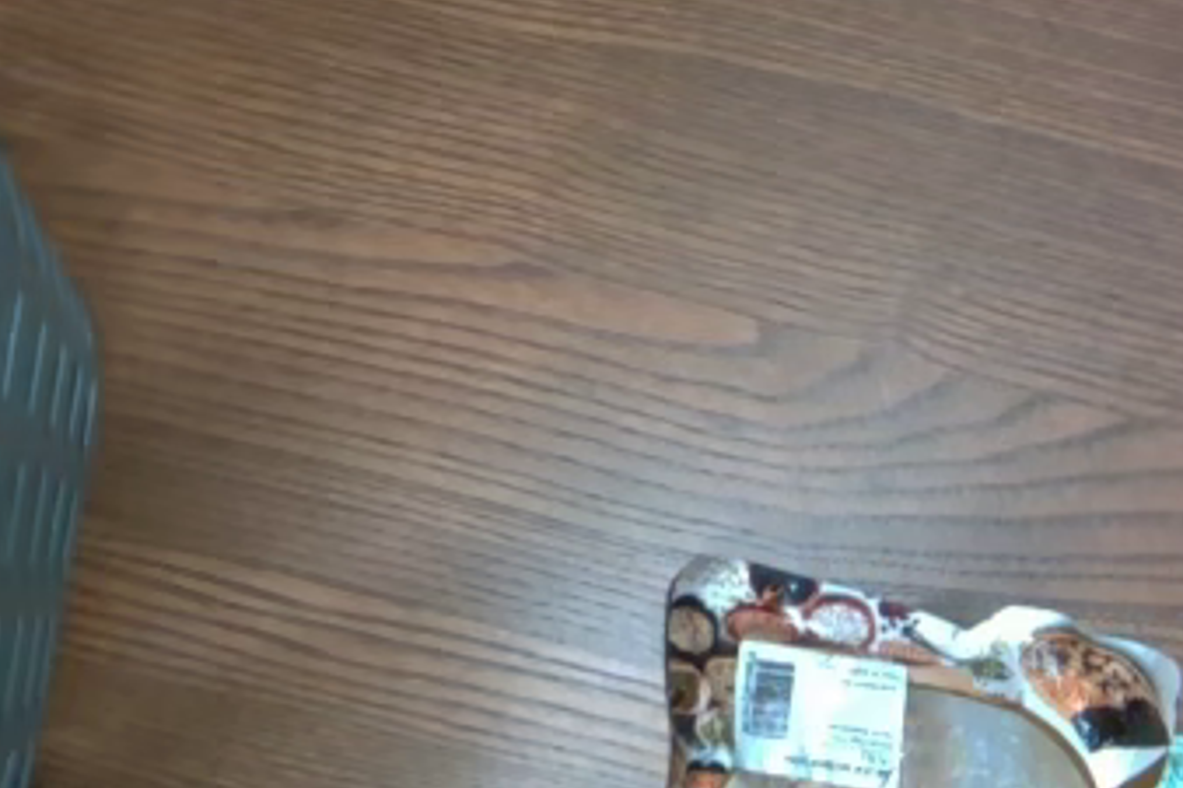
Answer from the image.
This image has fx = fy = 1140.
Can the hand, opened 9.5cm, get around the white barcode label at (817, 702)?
Yes
